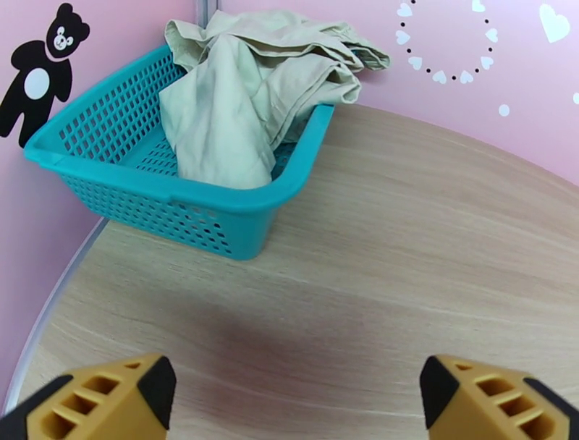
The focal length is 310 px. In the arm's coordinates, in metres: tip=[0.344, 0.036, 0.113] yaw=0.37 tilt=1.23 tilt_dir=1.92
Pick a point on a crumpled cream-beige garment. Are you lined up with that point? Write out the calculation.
Crumpled cream-beige garment: pixel (246, 94)
Where the gripper would land if lowered straight down: (286, 413)
Gap right in the picture ≈ -0.041 m
Gap up in the picture ≈ 0.212 m
Picture right, in the arm's axes = (cos(yaw), sin(yaw)) = (cos(0.37), sin(0.37)) = (0.932, 0.362)
Picture up, in the arm's axes = (-sin(yaw), cos(yaw)) = (-0.362, 0.932)
Move = gap right * picture right + gap up * picture up = -0.041 * (0.932, 0.362) + 0.212 * (-0.362, 0.932) = (-0.115, 0.183) m
New position = tip + move = (0.344, 0.036) + (-0.115, 0.183) = (0.229, 0.219) m
Distance to move = sqrt((-0.115)^2 + 0.183^2) = 0.216 m
Lined up (within 0.02 m)? 0.216 >= 0.02, so no
